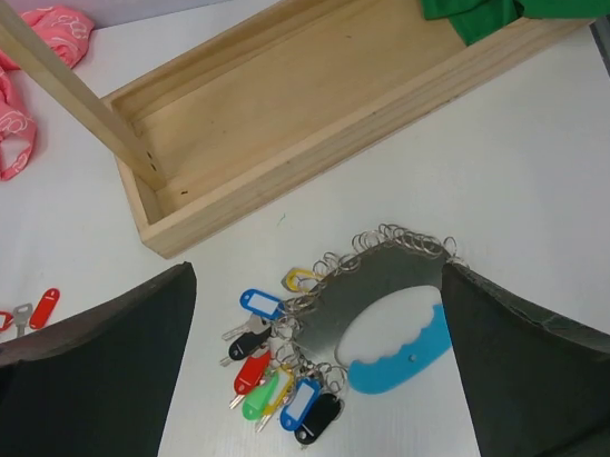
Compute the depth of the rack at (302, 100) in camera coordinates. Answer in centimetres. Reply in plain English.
The rack at (302, 100) sits about 53.8 cm away.
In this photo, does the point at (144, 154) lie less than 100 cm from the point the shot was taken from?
Yep
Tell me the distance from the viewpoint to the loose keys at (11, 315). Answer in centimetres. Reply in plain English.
About 51.4 cm.
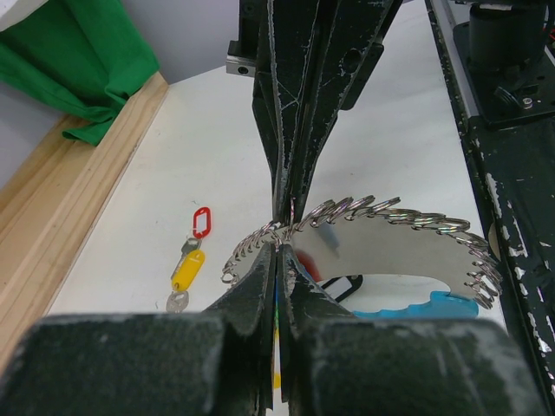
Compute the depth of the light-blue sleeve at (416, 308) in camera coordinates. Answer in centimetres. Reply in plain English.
The light-blue sleeve at (416, 308) sits about 19.9 cm away.
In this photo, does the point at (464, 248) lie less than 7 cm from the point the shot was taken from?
Nope
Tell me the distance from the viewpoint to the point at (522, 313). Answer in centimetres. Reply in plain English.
About 21.8 cm.
